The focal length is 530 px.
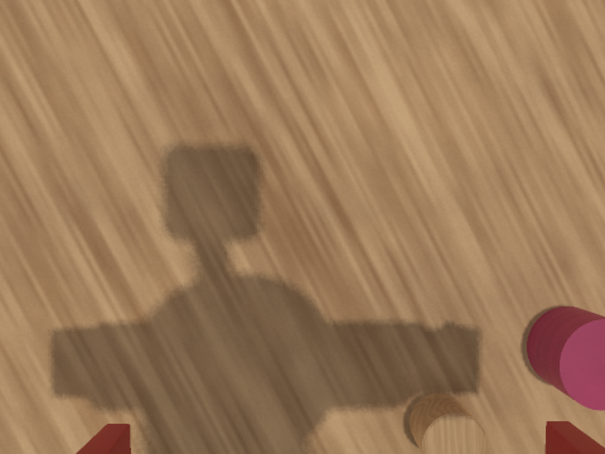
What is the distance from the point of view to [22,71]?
8.94 inches

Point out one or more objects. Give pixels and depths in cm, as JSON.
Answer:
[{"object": "cylinder", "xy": [445, 426], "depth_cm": 20.7}]

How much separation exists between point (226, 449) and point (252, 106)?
0.150m

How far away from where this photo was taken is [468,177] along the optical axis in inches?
9.05

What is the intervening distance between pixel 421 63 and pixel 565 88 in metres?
0.065

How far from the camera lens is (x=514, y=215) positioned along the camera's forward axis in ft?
0.756

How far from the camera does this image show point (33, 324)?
230 millimetres

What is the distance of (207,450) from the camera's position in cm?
23.2

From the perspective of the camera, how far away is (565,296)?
23.1 centimetres

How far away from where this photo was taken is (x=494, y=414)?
0.232 meters

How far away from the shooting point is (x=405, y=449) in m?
0.232

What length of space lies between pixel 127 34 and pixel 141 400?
157mm

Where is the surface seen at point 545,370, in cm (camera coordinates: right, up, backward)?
(10.1, -6.0, -21.7)

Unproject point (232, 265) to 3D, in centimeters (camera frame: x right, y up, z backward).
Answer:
(-3.0, -1.7, -23.0)

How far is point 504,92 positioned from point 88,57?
180 millimetres
